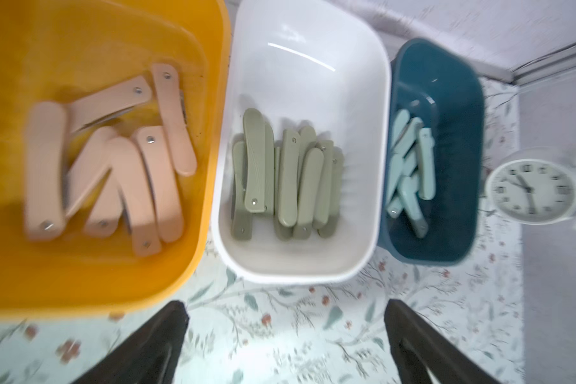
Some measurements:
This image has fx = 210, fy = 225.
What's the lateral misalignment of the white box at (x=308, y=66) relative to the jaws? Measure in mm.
Right: 20 millimetres.

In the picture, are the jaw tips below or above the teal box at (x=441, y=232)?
Below.

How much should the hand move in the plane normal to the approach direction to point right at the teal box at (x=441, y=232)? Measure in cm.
Right: 21.7 centimetres, then down: 10.3 centimetres.

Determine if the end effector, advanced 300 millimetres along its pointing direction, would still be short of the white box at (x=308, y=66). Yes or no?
No.

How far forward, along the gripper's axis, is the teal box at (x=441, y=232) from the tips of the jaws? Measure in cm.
18.8 centimetres.

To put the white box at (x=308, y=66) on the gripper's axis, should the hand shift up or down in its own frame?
Up.

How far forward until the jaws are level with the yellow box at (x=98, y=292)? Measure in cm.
4.0 centimetres.

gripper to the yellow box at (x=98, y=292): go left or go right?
Left.

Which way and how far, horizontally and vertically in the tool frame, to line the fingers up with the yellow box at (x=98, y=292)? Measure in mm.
Left: 131 millimetres, then down: 36 millimetres.

